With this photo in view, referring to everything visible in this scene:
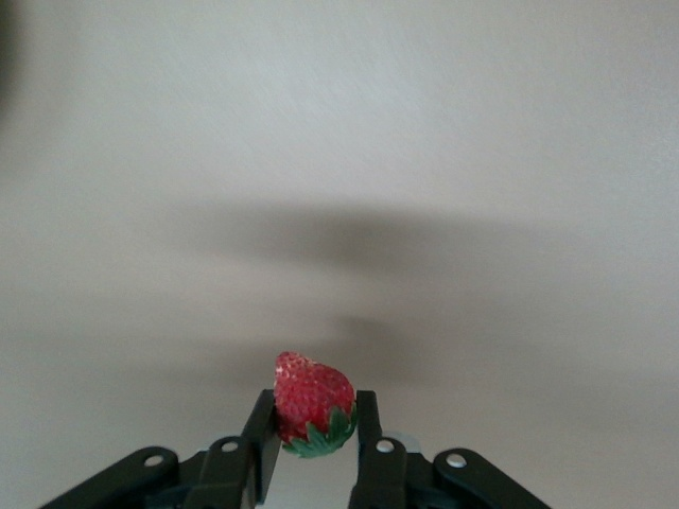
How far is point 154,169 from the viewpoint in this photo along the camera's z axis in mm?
223

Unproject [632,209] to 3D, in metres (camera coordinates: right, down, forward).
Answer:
(0.161, -0.028, 0.226)

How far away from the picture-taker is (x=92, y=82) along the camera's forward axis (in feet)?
0.699

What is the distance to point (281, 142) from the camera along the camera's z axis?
219 millimetres

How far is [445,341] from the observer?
245mm

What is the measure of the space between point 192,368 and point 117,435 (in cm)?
7.2

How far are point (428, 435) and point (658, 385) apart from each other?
0.144 metres

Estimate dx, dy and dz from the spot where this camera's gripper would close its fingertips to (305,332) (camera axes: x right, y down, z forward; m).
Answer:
(-0.012, -0.019, 0.081)

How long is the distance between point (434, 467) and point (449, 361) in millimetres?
143

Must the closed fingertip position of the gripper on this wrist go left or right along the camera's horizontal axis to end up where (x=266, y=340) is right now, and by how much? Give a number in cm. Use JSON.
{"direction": "left", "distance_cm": 3.5}

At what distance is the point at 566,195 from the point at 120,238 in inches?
9.85

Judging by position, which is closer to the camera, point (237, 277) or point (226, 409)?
point (237, 277)

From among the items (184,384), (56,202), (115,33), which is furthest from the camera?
(184,384)

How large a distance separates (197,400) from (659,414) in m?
0.289

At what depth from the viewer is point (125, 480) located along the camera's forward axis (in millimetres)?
100

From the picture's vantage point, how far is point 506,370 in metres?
0.249

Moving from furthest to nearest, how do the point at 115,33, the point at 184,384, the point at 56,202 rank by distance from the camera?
the point at 184,384, the point at 56,202, the point at 115,33

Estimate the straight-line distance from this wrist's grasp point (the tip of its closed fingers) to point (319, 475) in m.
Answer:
0.131

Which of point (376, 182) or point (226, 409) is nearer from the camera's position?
point (376, 182)

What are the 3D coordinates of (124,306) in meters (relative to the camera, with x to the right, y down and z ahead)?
(-0.129, 0.028, 0.242)

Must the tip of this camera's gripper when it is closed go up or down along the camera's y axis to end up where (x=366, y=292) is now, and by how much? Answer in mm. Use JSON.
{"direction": "up", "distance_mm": 43}

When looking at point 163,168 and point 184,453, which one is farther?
point 184,453

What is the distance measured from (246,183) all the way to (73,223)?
0.102 meters

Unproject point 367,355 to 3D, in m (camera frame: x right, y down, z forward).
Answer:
(0.015, 0.058, 0.248)

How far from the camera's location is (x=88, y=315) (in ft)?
0.800

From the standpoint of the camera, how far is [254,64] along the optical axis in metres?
0.210

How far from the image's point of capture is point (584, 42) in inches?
8.11
